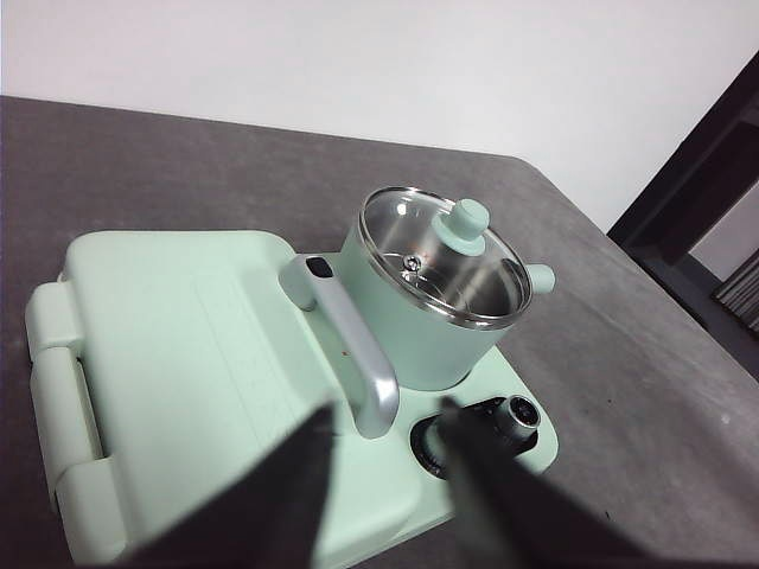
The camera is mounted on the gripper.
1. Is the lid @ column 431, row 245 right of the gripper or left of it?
Right
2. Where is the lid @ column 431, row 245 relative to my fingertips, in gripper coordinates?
Right 33 millimetres / down 51 millimetres / forward 311 millimetres
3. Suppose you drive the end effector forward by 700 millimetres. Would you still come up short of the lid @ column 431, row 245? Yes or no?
No
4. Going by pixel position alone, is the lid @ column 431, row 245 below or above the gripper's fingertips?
Above
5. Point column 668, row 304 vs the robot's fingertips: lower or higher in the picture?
Higher
